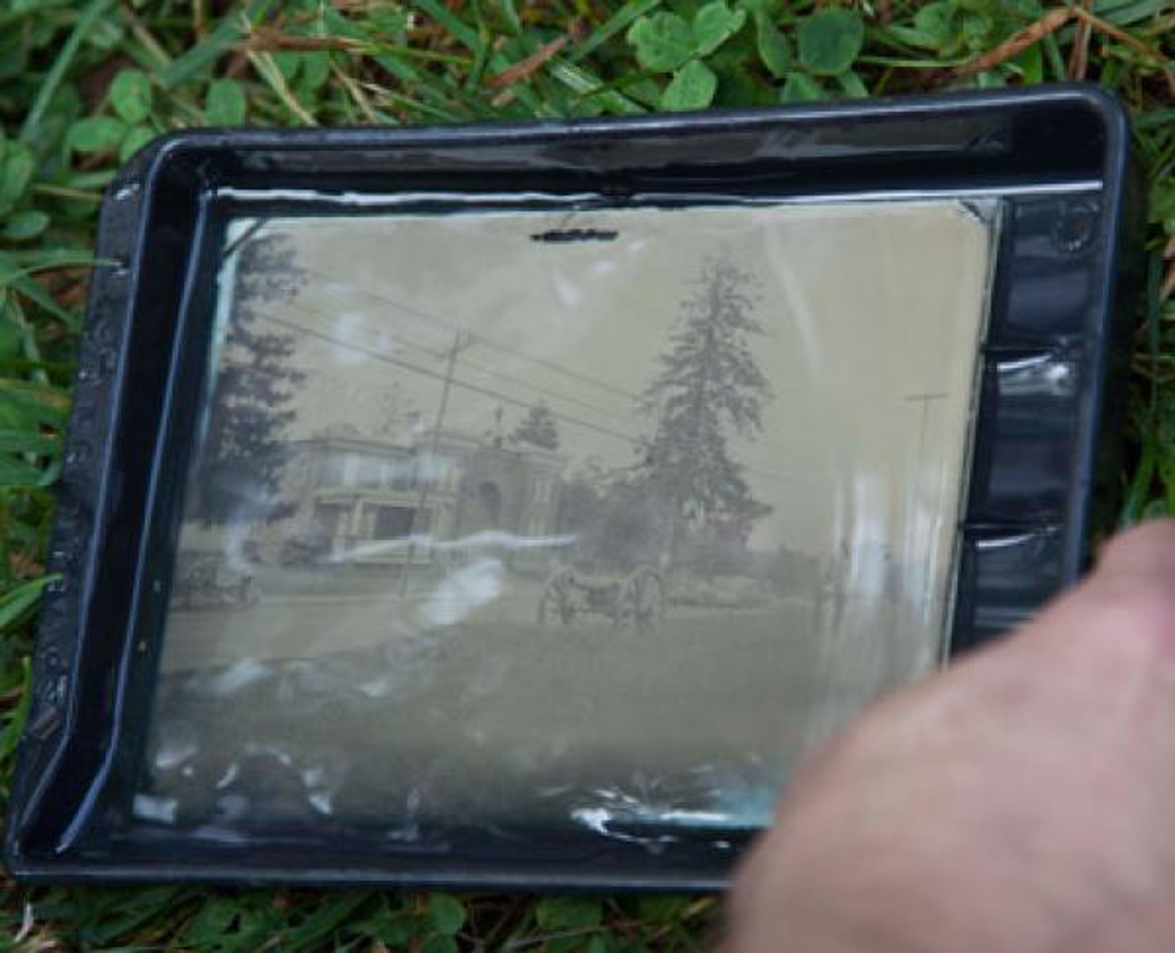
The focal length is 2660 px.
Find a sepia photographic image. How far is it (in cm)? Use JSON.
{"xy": [563, 511], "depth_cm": 69.3}
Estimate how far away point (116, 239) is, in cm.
72.0
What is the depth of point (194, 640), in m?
0.706
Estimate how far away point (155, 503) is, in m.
0.716
